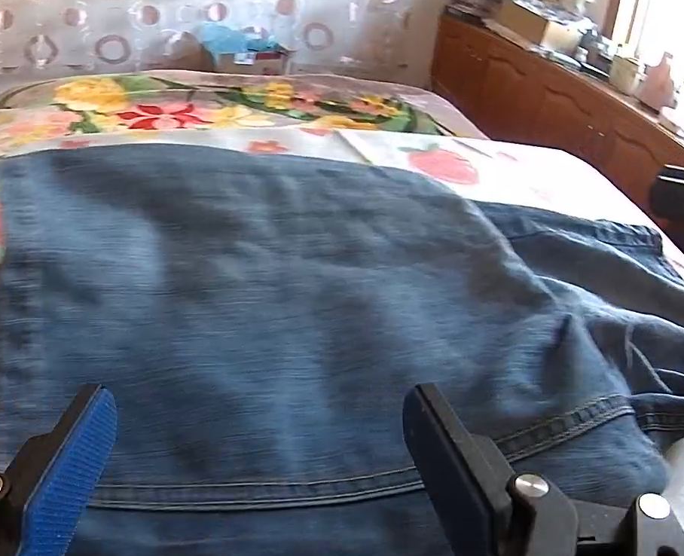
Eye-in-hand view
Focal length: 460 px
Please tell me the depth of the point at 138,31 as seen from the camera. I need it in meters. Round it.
1.62 meters
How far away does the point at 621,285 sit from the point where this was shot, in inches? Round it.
12 inches
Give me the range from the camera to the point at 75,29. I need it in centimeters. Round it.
150 centimeters
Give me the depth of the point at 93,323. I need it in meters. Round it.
0.17 meters
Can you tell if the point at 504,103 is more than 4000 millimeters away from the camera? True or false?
False
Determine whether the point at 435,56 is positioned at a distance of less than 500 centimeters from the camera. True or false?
True
